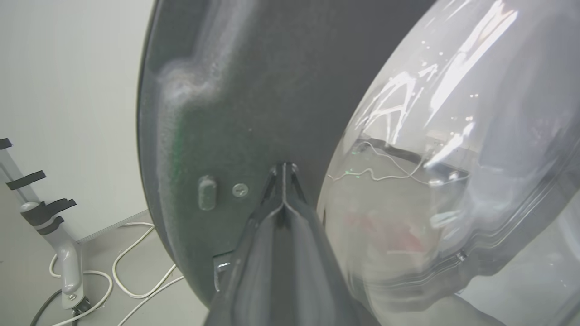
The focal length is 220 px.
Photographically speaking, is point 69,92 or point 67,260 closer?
point 69,92

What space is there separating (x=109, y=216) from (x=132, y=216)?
0.225ft

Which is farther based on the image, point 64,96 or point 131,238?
point 131,238

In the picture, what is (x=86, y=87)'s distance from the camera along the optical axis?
1.797ft

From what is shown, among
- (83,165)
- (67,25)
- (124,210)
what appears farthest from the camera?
(124,210)

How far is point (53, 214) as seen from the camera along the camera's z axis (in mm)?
616

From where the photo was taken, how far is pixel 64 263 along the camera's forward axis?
2.045 ft

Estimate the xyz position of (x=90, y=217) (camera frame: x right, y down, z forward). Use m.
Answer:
(-0.636, 0.198, 0.692)

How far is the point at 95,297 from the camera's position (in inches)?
25.12

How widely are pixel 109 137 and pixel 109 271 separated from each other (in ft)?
1.496

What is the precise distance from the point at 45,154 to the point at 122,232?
0.439 metres

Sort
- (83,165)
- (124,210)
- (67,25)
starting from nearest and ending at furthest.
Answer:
(67,25)
(83,165)
(124,210)

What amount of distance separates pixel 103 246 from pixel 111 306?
0.279 meters

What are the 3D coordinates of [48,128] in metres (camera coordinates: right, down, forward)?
(-0.613, -0.071, 0.538)

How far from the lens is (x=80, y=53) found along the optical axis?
51.2 cm

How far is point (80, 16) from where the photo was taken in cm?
48.1

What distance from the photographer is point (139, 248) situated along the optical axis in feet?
2.597

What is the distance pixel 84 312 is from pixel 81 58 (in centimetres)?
69.4

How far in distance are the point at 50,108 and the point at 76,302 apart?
1.738 feet

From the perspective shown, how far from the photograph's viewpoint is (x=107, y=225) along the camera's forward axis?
73.6cm

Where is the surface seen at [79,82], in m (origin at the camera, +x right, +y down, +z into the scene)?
(-0.524, -0.185, 0.536)

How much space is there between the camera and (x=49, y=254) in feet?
2.574

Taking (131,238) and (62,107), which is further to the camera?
(131,238)
